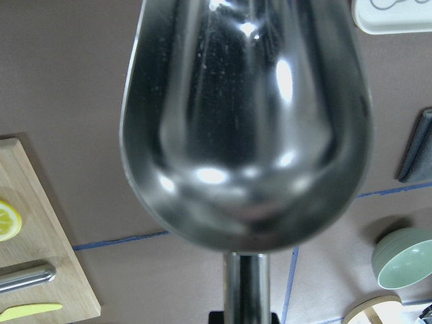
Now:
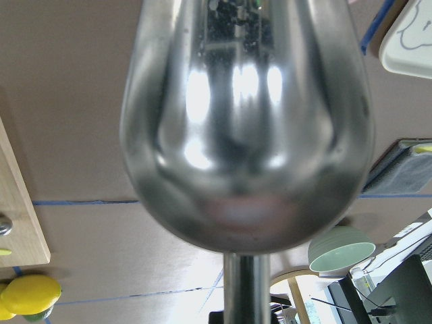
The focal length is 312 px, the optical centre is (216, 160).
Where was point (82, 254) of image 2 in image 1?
[132, 304]
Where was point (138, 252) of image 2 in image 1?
[186, 295]
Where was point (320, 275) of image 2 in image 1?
[403, 300]
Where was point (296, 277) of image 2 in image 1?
[374, 307]
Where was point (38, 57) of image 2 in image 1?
[48, 98]
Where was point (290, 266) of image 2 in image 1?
[361, 292]
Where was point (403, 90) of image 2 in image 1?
[400, 53]
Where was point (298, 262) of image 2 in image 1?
[369, 286]
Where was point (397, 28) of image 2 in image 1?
out of view
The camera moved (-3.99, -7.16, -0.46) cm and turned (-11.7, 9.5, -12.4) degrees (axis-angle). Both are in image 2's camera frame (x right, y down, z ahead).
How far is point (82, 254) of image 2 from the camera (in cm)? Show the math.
Same point in image 1: (132, 304)
Lens distortion: small
Corrected for the turn = (132, 304) rotated by (11.7, -9.5, 12.4) degrees = (58, 213)
Disparity in y = 213 - 254 = -41 px
Pixels from centre = 213 - 160 = 53 px
Depth = (focal length · move down - pixels from centre · move ahead) / disparity = (312 · (-7.16) - 53 · (-0.46)) / (-41) = (-2233.92 - (-24.38)) / (-41) = -2209.54 / (-41) = 53.9 cm
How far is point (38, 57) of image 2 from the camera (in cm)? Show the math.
Same point in image 1: (48, 98)
Lens distortion: small
Corrected for the turn = (48, 98) rotated by (11.7, -9.5, 12.4) degrees = (-15, -33)
Disparity in y = -33 - 57 = -90 px
Pixels from centre = -33 - 160 = -193 px
Depth = (focal length · move down - pixels from centre · move ahead) / disparity = (312 · (-7.16) - (-193) · (-0.46)) / (-90) = (-2233.92 - 88.78) / (-90) = -2322.7 / (-90) = 25.8 cm
